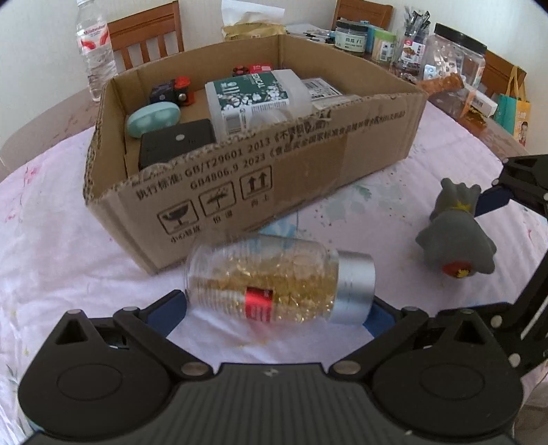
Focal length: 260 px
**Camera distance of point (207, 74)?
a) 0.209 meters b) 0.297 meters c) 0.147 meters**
b

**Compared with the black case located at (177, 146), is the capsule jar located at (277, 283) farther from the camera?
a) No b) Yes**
a

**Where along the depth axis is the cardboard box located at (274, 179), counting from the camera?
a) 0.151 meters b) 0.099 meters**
a

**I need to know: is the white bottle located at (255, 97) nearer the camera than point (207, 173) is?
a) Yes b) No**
b

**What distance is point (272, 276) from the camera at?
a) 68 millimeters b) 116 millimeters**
b

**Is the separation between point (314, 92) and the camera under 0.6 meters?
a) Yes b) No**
a

